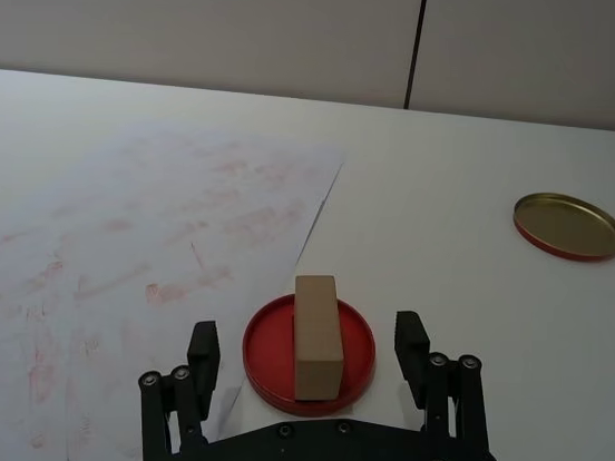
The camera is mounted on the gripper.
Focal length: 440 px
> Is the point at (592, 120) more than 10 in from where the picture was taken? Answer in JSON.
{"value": true}
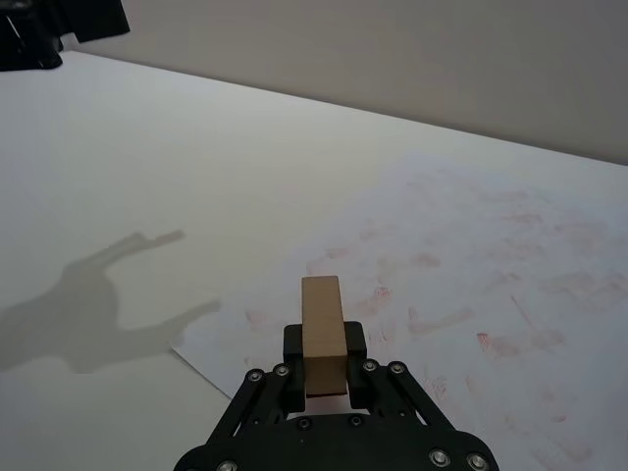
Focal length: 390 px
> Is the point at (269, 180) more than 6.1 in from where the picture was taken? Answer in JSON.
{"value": true}
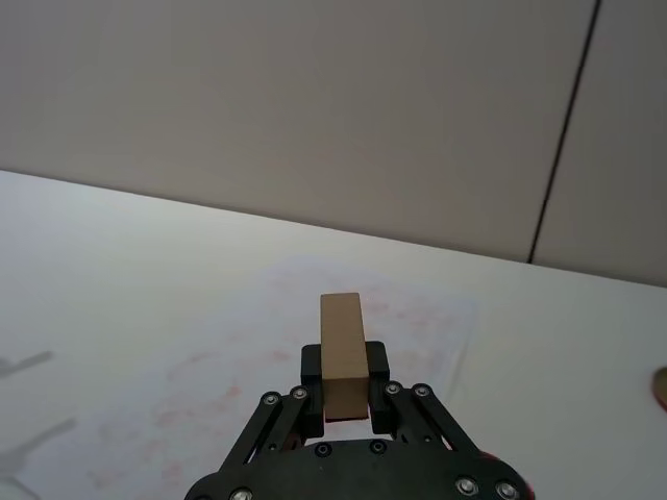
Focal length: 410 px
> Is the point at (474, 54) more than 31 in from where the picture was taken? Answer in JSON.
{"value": false}
